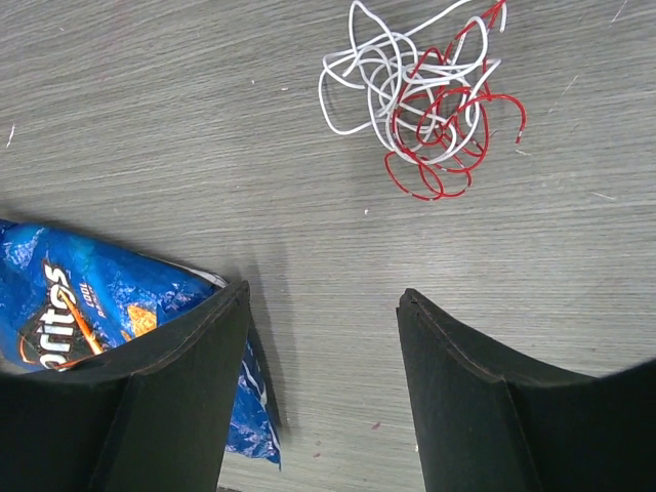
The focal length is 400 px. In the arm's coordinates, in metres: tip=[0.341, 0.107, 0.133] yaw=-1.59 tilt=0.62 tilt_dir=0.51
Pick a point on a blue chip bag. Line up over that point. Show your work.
Blue chip bag: pixel (78, 296)
Going straight down, the gripper lands at: (388, 215)
Gap right in the image ≈ -0.258 m
Gap up in the image ≈ -0.092 m
Image right, in the arm's axes = (cos(yaw), sin(yaw)) = (cos(-1.59), sin(-1.59)) = (-0.019, -1.000)
Image up, in the arm's axes = (-sin(yaw), cos(yaw)) = (1.000, -0.019)
Move = gap right * image right + gap up * image up = -0.258 * (-0.019, -1.000) + (-0.092) * (1.000, -0.019) = (-0.087, 0.260) m
New position = tip + move = (0.341, 0.107) + (-0.087, 0.260) = (0.254, 0.367) m
Distance to move = sqrt((-0.087)^2 + 0.260^2) = 0.274 m
Already lined up (within 0.02 m)? 0.274 >= 0.02, so no
